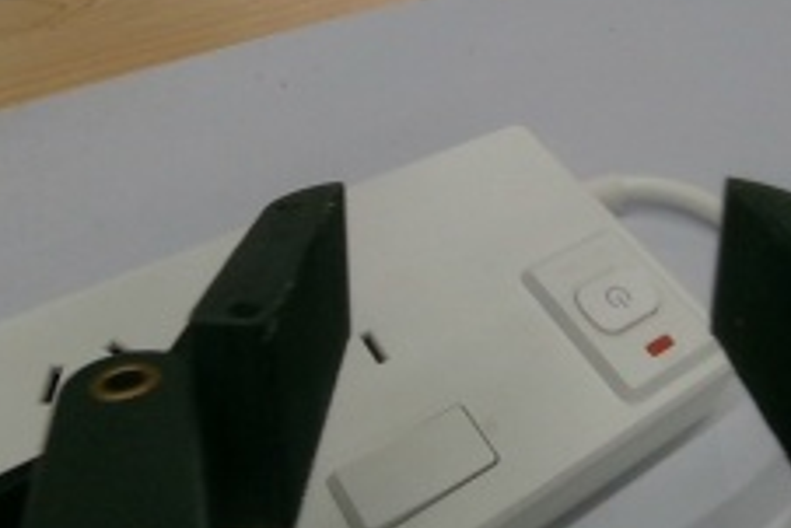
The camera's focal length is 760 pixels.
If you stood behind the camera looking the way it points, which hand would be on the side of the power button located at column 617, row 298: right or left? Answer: right
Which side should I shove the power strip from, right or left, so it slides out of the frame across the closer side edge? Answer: left
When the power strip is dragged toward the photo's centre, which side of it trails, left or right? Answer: right
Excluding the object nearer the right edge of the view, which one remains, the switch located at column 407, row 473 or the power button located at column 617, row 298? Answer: the switch
